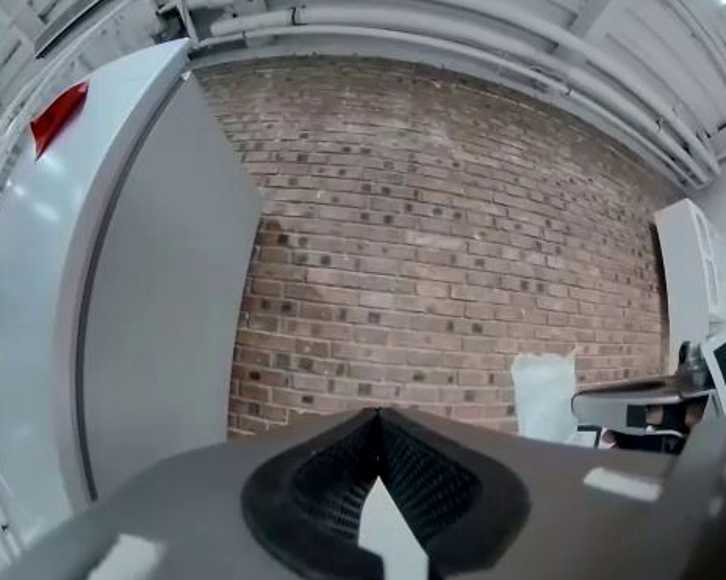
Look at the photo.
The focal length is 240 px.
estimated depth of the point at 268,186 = 86 cm
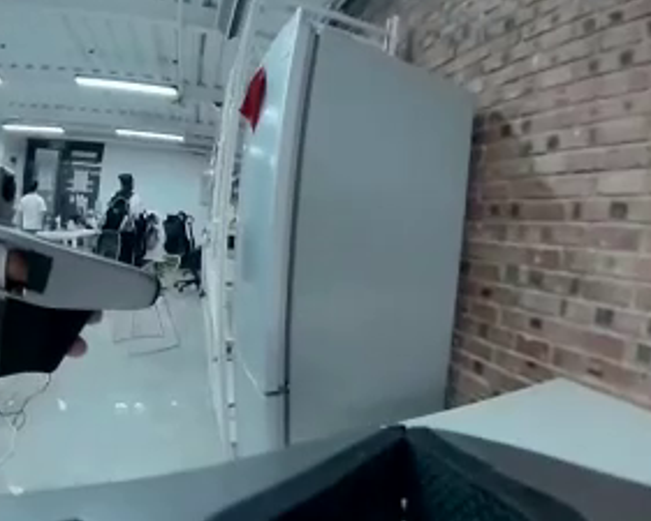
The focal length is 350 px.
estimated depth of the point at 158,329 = 334 cm
